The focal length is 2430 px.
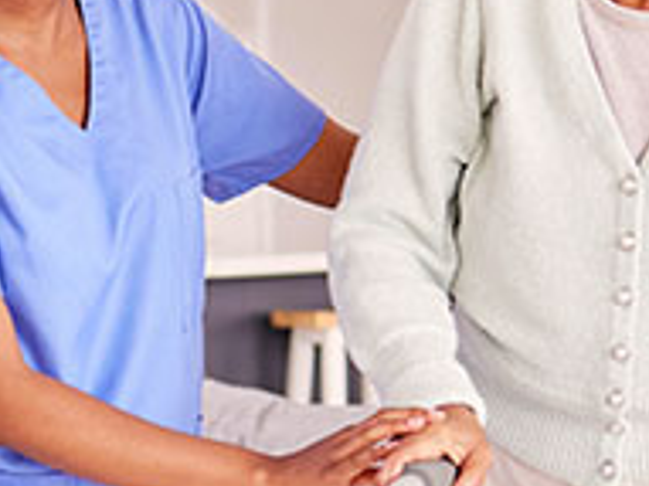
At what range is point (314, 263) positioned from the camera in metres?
7.32

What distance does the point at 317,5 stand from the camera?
33.6 ft

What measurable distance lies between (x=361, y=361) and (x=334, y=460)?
0.31 ft

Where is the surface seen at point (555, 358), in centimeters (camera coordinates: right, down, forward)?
(16, 8, 163)

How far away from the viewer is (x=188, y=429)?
1.70m

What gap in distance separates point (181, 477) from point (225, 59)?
37 cm

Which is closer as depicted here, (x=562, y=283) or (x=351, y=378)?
(x=562, y=283)

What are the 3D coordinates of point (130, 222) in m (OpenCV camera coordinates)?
(-0.13, -0.01, 1.63)

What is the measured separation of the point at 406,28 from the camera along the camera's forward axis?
1699 mm

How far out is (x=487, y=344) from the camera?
168 centimetres

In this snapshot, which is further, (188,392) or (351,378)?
(351,378)

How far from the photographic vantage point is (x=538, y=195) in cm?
163

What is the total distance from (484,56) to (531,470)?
287 millimetres

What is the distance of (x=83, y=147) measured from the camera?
1.63m

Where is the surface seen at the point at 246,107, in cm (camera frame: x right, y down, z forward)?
(-6, -10, 182)

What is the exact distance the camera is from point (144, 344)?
1.64 metres

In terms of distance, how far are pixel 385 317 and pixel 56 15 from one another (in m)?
0.31

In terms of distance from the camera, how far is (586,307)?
1.62 metres

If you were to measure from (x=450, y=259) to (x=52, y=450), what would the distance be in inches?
12.6

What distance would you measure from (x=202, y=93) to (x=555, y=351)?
34 centimetres
